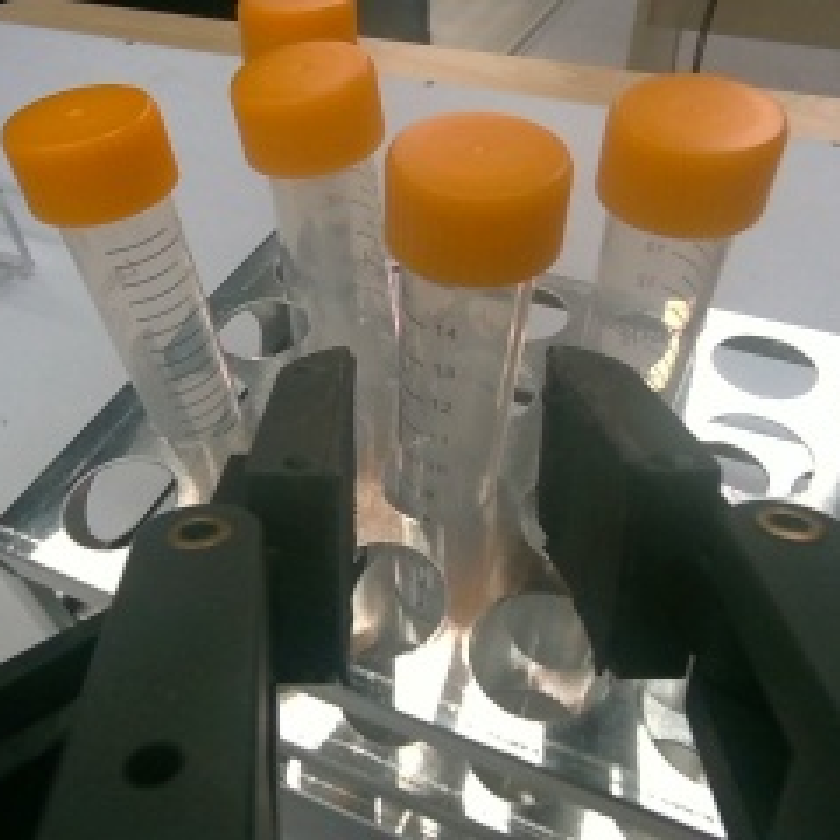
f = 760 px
To increase the gap between the orange-capped tube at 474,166 and the orange cap at 89,148 by moving only the orange-capped tube, do I sweep it right or left in the image? right
If crop_x is updated from the orange-capped tube's center x to the orange cap at 89,148's center x, does the crop move toward the left or right? left
